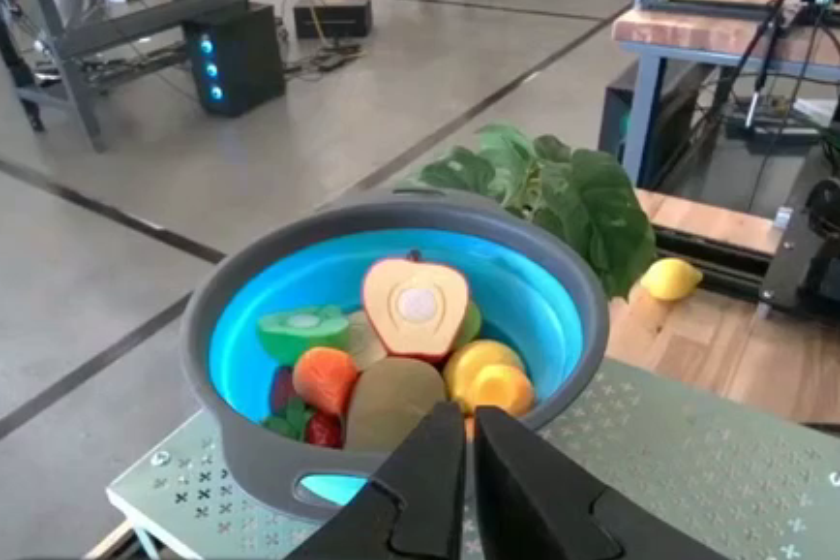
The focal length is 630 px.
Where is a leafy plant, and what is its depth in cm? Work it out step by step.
Position in the image: (560, 185)
Edge pixels: (480, 148), (655, 252)
Size in pixels = √((655 - 480)² + (252 - 148)²) = 204 px
Real size ≈ 14.7 cm
Depth = focal length × real size / size in pixels = 630 × 14.7 / 204 = 45.4 cm
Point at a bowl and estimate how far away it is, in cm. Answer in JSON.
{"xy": [539, 295], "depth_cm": 33.8}
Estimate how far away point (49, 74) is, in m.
3.492
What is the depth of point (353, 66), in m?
4.067
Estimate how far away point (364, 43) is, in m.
4.425
